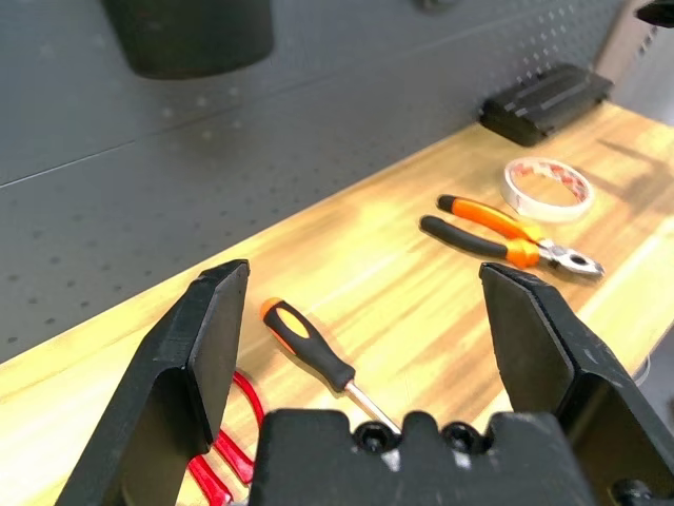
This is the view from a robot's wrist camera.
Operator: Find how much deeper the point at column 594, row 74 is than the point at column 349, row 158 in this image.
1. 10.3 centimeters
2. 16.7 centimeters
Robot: 2
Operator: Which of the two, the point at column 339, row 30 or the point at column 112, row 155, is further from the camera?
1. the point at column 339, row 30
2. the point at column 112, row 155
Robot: 1
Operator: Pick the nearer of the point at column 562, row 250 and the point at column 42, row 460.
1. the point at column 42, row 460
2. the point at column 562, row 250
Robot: 1
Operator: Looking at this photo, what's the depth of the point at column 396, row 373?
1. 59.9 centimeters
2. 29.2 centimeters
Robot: 2
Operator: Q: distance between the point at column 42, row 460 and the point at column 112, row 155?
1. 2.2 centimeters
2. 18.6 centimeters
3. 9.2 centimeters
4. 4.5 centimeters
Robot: 2
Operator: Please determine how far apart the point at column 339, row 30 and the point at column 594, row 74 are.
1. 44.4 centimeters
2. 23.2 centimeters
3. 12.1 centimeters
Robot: 1
